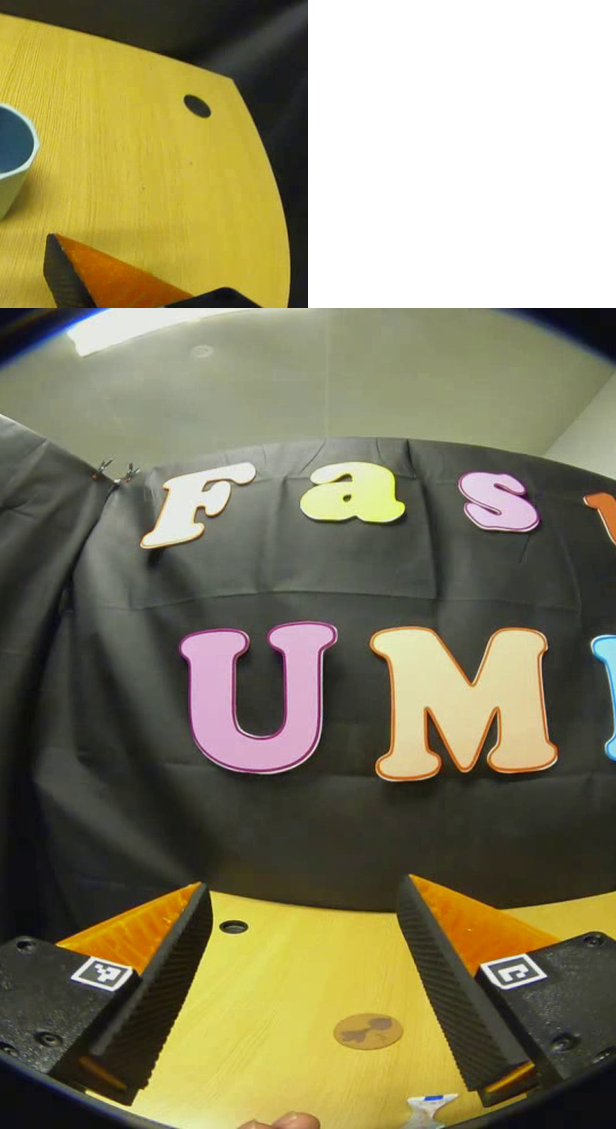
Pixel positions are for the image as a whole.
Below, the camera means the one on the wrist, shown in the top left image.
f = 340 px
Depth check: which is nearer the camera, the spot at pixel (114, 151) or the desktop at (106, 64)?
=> The spot at pixel (114, 151)
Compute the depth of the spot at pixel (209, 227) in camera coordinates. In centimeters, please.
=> 40.5 cm
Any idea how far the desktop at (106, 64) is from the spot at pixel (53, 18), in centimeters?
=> 14.6 cm
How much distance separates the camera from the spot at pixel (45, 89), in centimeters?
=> 42.7 cm
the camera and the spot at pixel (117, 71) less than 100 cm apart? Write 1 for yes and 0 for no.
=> 1
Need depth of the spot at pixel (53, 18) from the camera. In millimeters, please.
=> 542 mm
